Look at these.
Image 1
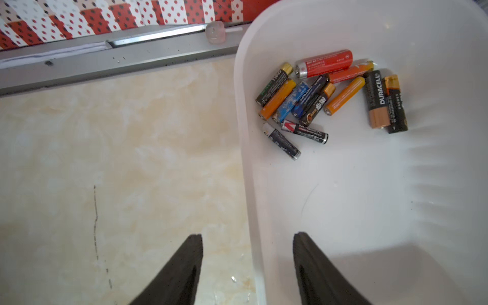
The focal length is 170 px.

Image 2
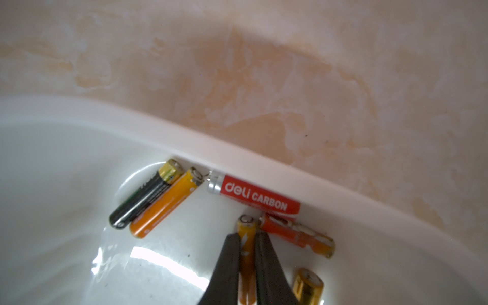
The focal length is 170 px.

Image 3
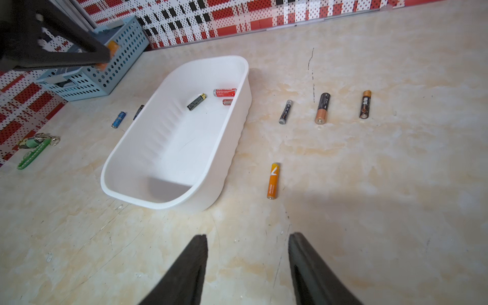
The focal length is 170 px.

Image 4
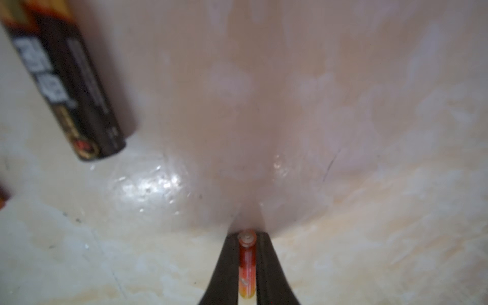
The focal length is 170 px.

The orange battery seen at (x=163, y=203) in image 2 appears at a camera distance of 86 mm.
